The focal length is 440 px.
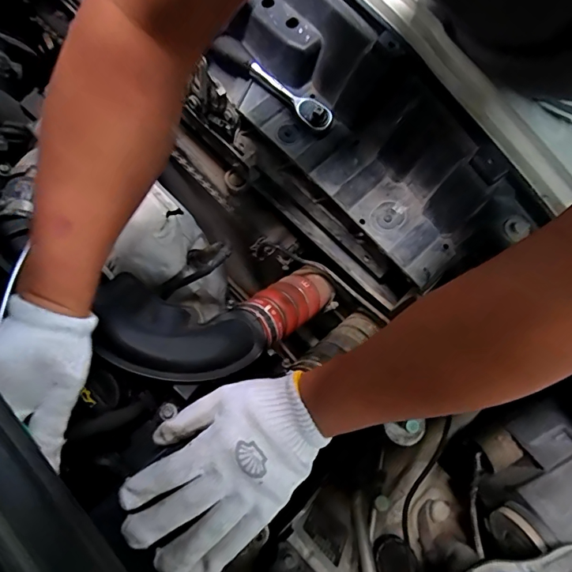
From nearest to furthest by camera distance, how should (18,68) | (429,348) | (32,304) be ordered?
(429,348) < (32,304) < (18,68)

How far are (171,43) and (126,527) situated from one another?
0.36m

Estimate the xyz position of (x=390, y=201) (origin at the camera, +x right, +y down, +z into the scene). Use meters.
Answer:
(0.115, -0.093, 0.484)

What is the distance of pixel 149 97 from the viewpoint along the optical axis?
0.31m

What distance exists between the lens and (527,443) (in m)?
0.46

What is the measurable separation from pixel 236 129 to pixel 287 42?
0.366ft

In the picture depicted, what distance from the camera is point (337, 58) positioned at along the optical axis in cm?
49.1

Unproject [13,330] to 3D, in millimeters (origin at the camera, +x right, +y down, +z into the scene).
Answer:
(-206, 34, 335)

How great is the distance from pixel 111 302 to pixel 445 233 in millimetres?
355

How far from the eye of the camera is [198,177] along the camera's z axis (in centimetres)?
63.5

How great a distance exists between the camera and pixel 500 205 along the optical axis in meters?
0.43

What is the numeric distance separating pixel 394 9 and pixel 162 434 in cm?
48.2

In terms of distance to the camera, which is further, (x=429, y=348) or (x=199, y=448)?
(x=199, y=448)

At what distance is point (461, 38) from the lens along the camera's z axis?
0.45 metres

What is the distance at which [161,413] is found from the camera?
1.467 feet

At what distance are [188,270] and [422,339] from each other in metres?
0.33

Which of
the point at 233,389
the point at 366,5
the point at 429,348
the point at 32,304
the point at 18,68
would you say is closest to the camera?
the point at 429,348

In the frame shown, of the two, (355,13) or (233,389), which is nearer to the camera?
(233,389)

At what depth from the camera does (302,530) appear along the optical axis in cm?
53.9

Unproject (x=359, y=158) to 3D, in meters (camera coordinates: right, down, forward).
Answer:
(0.082, -0.144, 0.498)

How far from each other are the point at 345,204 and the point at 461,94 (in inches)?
6.21

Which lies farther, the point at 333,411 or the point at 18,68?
the point at 18,68

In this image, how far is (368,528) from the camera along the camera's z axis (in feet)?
1.97
